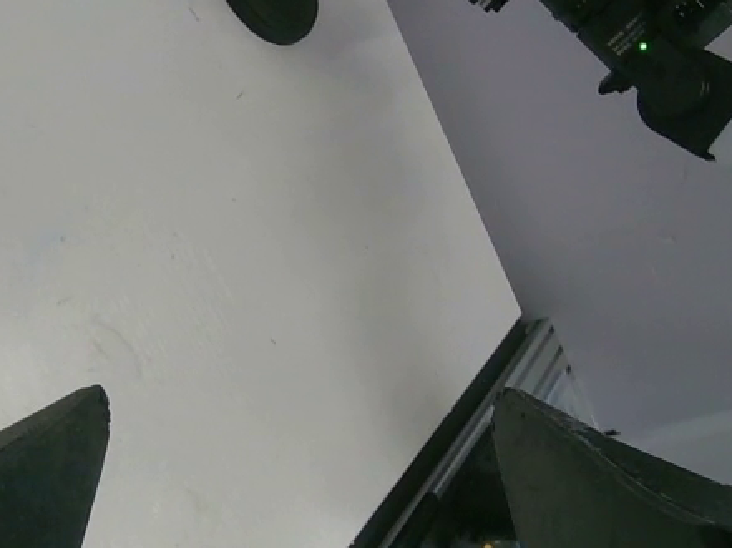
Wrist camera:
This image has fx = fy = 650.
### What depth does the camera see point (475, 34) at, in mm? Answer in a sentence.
Measured from the camera, point (475, 34) is 759 mm away.

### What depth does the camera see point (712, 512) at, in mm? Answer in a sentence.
Measured from the camera, point (712, 512) is 78 mm away.

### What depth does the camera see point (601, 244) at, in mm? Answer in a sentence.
Measured from the camera, point (601, 244) is 786 mm away.

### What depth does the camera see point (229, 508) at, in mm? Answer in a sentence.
Measured from the camera, point (229, 508) is 416 mm away.

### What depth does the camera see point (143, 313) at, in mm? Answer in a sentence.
Measured from the camera, point (143, 313) is 404 mm away.

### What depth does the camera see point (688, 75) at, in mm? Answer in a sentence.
Measured from the camera, point (688, 75) is 469 mm away.

